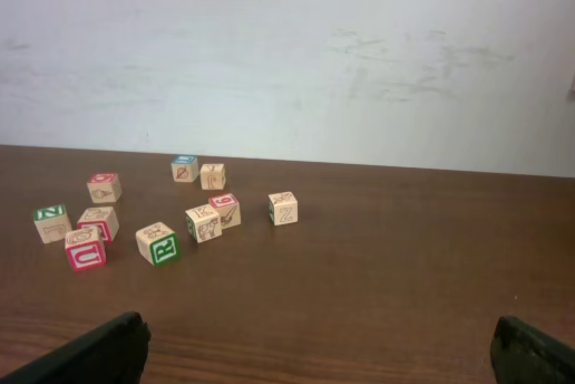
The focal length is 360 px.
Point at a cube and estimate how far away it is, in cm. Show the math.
Pixel: (51, 221)
Edge pixels: (48, 208), (56, 240)
Size in pixels = √((56 − 48)² + (240 − 208)²) = 33 px
Real size ≈ 3.9 cm
Depth = focal length × real size / size in pixels = 360 × 3.9 / 33 = 42.5 cm
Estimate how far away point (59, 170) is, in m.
0.590
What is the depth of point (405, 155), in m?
0.654
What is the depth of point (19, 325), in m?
0.310
